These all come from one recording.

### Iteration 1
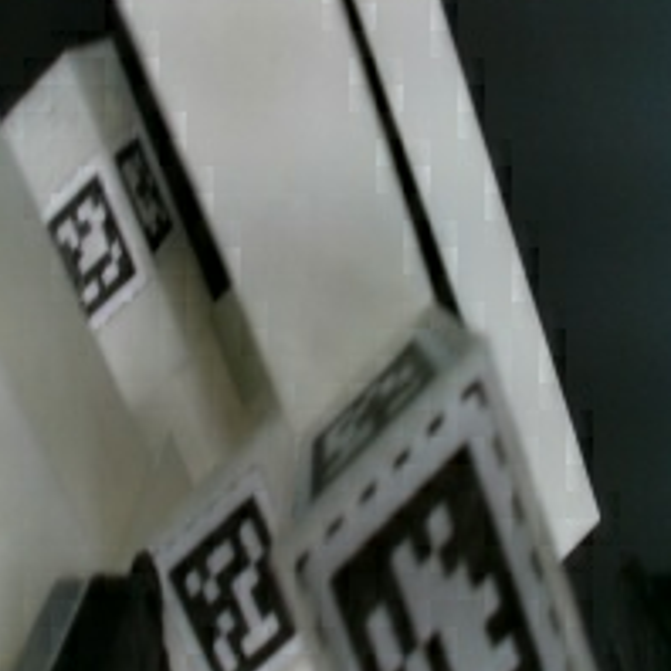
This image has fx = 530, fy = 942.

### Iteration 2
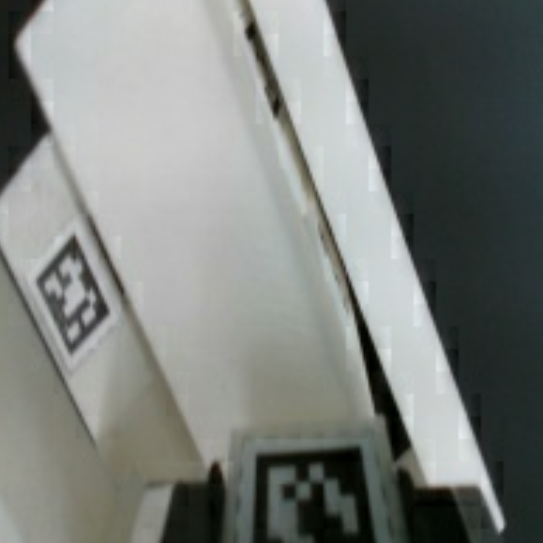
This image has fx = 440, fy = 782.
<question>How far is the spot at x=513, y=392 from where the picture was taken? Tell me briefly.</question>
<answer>7.7 in from the camera.</answer>
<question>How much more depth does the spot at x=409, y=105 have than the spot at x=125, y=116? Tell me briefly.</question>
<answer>About 3.5 in further away.</answer>
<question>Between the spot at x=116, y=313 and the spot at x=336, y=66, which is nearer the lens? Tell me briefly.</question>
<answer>The spot at x=336, y=66, by the look of it.</answer>
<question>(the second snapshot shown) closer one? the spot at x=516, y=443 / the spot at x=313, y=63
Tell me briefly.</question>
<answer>Going with the spot at x=313, y=63.</answer>
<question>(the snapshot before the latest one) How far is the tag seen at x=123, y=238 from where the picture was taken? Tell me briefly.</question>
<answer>Around 6.8 in.</answer>
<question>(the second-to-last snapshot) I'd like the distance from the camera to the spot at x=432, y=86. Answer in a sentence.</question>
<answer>The camera is 6.2 in from the spot at x=432, y=86.</answer>
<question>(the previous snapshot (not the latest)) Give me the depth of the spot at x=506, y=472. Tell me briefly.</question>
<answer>About 2.7 in.</answer>
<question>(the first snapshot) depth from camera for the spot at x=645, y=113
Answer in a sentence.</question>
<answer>It's about 7.4 in away.</answer>
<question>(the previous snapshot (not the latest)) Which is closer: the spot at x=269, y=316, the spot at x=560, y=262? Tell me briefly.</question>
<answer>The spot at x=269, y=316, by the look of it.</answer>
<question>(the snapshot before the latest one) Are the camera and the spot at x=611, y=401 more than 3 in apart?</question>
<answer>Yes</answer>
